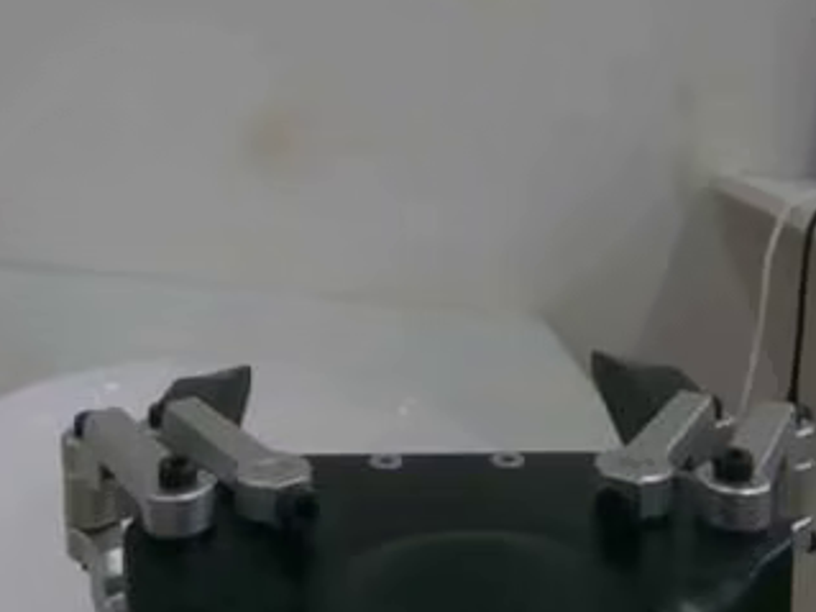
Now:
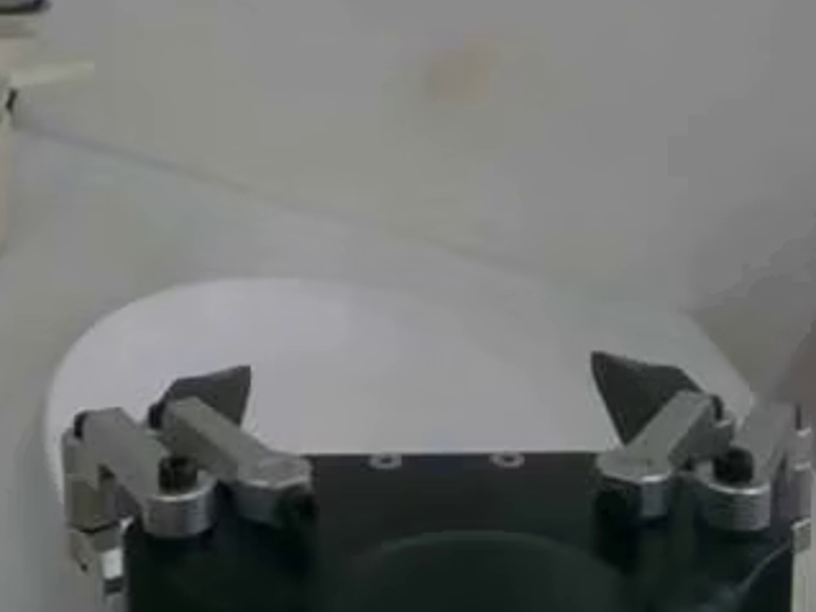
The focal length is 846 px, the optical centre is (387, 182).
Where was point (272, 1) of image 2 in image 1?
[90, 89]
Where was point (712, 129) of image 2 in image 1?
[526, 142]
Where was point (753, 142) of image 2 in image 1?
[565, 147]
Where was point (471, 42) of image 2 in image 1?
[288, 97]
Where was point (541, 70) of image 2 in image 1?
[358, 113]
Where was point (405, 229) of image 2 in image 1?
[258, 283]
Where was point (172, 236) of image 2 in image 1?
[14, 338]
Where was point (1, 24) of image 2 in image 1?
out of view
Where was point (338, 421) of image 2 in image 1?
hidden
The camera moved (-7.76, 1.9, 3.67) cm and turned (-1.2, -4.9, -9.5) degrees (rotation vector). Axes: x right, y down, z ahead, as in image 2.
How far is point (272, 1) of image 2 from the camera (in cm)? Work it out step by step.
In image 1: (90, 89)
Lens distortion: small
Corrected for the turn = (90, 89) rotated by (1.2, 4.9, 9.5) degrees = (188, 33)
Disparity in x = 188 - 272 = -84 px
Pixels from centre = 188 - 387 = -199 px
Depth = (focal length · move right - pixels from centre · move ahead) / disparity = (846 · (-7.76) - (-199) · 3.67) / (-84) = (-6564.96 - (-730.33)) / (-84) = -5834.63 / (-84) = 69.5 cm
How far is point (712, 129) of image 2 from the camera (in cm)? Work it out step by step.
In image 1: (526, 142)
Lens distortion: small
Corrected for the turn = (526, 142) rotated by (1.2, 4.9, 9.5) degrees = (608, 153)
Disparity in x = 608 - 712 = -104 px
Pixels from centre = 608 - 387 = 221 px
Depth = (focal length · move right - pixels from centre · move ahead) / disparity = (846 · (-7.76) - 221 · 3.67) / (-104) = (-6564.96 - 811.07) / (-104) = -7376.03 / (-104) = 70.9 cm
